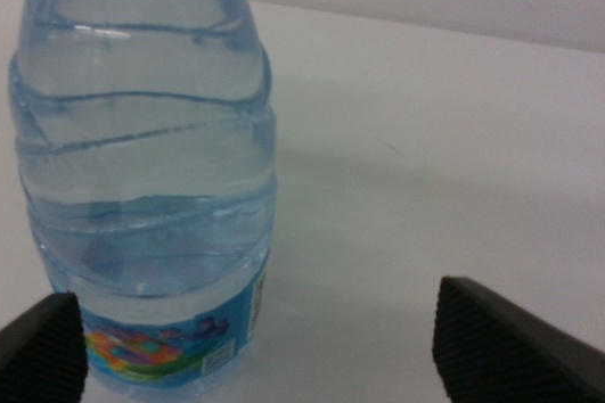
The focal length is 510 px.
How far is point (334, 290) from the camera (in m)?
0.21
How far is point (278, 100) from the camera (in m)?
0.30
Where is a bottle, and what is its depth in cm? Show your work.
Position in the image: (150, 187)
Endpoints: (24, 191), (275, 191)
Apparent size = 275 - 24 = 251 px
Physical size: about 11.5 cm
Depth = focal length * physical size / apparent size = 510 * 11.5 / 251 = 23.4 cm
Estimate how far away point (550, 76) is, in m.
0.34
